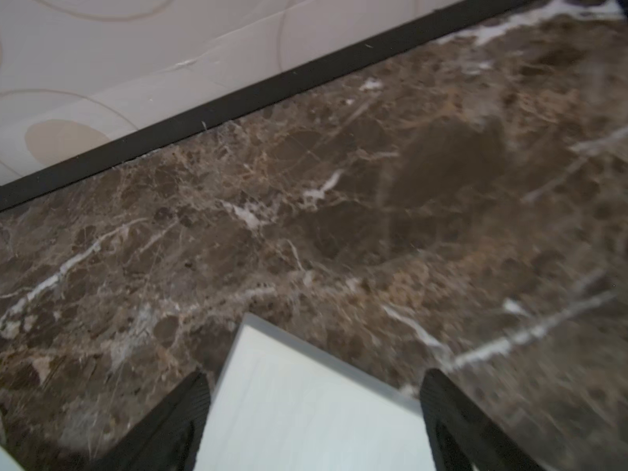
**Question:** the depth at the surface at <382, 341>? No need to be exact. Write numbers in words.
**Answer:** One hundred forty millimetres.

**Question:** So is the surface at <108, 152> further from the camera than 120 millimetres, would you say? Return a boolean.
**Answer:** True

**Question:** For the surface at <180, 408> and the surface at <189, 38>, which is farther from the camera?
**Answer:** The surface at <189, 38>.

**Question:** The surface at <527, 128> or the surface at <291, 78>, farther from camera?
**Answer:** The surface at <291, 78>.

**Question:** quick q: the surface at <183, 448> under 40 millimetres from the cam? Return a boolean.
**Answer:** False

**Question:** Not the pixel distance, the real one: how far is the surface at <108, 152> from the surface at <382, 341>? No need to be exact. Write numbers in words.
**Answer:** Two hundred twenty-six millimetres.

